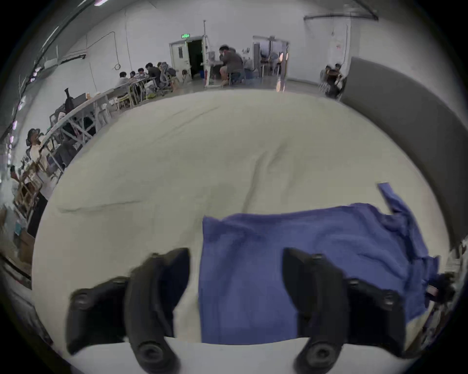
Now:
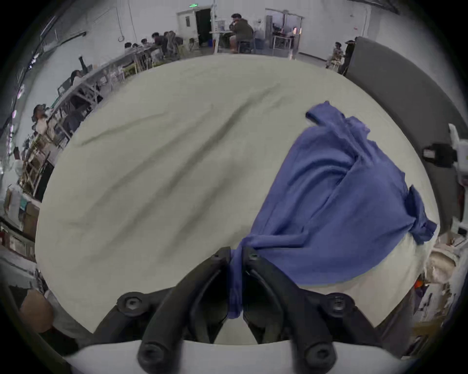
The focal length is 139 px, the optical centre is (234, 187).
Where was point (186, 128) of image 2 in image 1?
[172, 238]
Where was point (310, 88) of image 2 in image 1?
[321, 134]
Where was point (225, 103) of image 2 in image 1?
[222, 183]
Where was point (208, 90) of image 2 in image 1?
[198, 153]
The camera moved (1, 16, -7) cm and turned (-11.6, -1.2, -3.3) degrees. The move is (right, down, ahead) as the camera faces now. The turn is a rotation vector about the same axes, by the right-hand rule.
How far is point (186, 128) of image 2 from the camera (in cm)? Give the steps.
Match in image 1: (172, 238)
Lens distortion: too large to triangulate
Depth by eye ≈ 27.3 cm
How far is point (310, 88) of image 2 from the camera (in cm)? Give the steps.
Match in image 1: (321, 134)
Lens distortion: too large to triangulate
Depth by eye ≈ 40.4 cm
